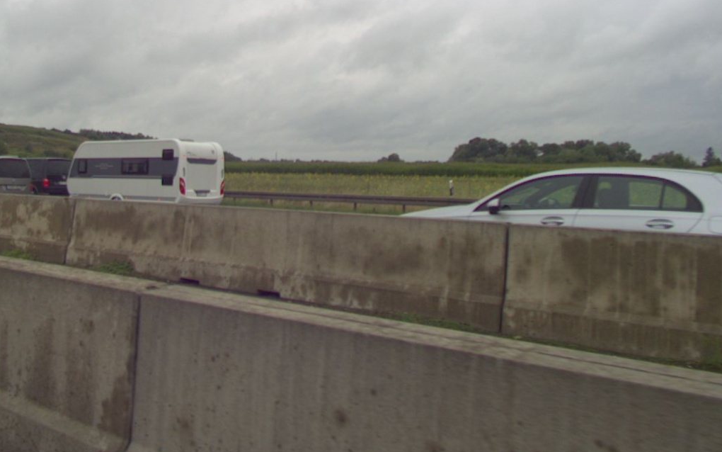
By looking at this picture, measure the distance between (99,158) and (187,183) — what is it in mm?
3828

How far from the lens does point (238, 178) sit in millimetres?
23882

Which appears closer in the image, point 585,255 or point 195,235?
point 585,255

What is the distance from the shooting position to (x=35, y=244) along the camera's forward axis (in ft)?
31.7

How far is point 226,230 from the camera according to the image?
25.7 feet

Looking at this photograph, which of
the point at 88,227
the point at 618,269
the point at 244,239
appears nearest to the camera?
the point at 618,269

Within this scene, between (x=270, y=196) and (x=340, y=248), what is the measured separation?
70.6 feet

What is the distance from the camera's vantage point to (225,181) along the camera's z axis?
23.4 m

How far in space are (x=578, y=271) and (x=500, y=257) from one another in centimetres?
62

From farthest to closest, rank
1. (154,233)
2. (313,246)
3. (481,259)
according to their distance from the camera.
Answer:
(154,233) → (313,246) → (481,259)

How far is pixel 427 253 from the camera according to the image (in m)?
6.60

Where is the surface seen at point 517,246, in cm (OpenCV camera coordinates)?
(126, 14, 632)

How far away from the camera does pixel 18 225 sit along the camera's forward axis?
9.92m

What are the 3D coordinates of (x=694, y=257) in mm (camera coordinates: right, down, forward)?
(2313, 191, 5620)

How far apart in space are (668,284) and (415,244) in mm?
1971

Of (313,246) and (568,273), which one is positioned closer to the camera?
(568,273)

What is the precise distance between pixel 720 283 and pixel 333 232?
125 inches

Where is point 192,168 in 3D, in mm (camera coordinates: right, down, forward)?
(-5368, -1728, 22042)

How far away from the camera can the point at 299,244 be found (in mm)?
7294

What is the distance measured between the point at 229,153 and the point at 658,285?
19.3 m

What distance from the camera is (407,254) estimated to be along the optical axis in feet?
22.0

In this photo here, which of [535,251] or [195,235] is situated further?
[195,235]

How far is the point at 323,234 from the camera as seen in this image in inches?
282
